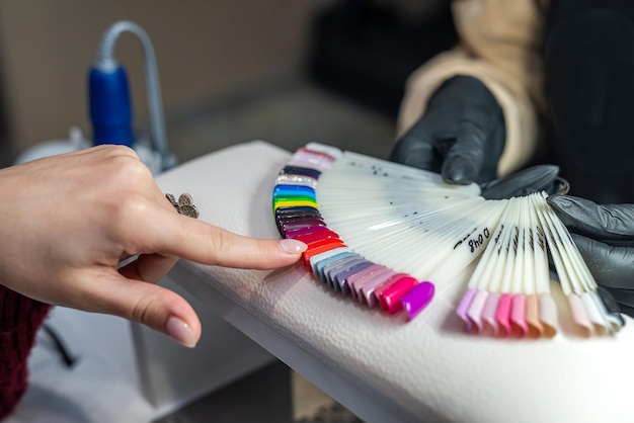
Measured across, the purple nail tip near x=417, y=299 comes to 1cm.
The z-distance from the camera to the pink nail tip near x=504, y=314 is 53cm.
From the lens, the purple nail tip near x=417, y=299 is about 55cm away.
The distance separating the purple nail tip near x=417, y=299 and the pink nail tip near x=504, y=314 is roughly 5cm.
